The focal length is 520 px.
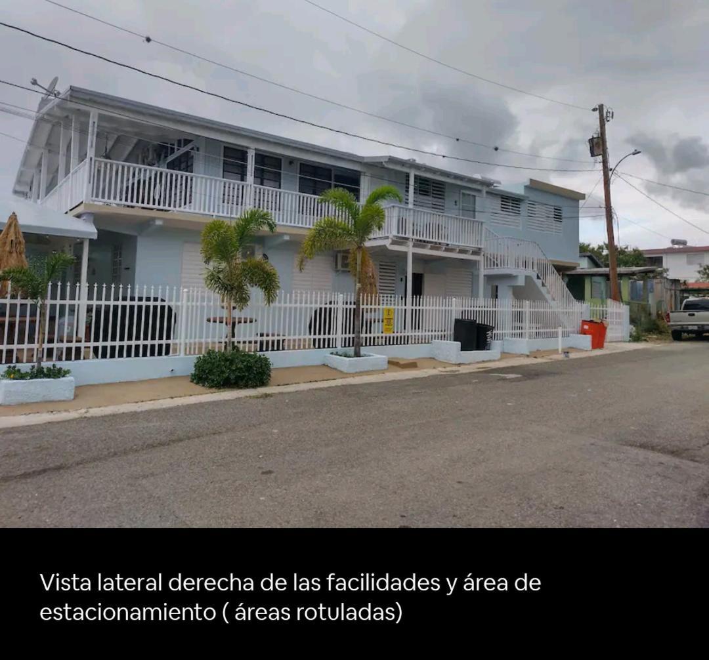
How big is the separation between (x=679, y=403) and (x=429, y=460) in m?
5.24

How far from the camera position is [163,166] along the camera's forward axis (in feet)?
51.6

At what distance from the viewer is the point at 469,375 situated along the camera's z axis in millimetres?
11547

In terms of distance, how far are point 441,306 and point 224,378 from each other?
278 inches

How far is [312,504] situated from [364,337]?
349 inches

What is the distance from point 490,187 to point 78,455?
18229 millimetres

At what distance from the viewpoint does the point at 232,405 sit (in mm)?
7965

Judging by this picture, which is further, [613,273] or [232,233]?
[613,273]

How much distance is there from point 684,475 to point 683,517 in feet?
3.70

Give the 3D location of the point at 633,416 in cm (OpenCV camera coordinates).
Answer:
(386, 120, 723)

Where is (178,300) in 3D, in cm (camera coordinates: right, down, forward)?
(-344, -59, 1026)

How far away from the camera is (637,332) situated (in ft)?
73.4

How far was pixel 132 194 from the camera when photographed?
13125mm

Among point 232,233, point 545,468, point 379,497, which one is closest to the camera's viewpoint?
point 379,497

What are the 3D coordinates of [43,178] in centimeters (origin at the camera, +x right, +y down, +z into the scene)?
(-1079, -525, 1816)

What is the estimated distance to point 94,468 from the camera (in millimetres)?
4965

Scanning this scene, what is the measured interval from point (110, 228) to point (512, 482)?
12.0 m

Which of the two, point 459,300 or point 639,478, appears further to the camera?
point 459,300

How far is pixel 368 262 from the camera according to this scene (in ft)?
40.7

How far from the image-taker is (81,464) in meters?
5.07

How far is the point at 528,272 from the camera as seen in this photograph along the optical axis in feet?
59.2

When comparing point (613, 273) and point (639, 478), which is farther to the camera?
point (613, 273)

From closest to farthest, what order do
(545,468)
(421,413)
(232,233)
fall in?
1. (545,468)
2. (421,413)
3. (232,233)
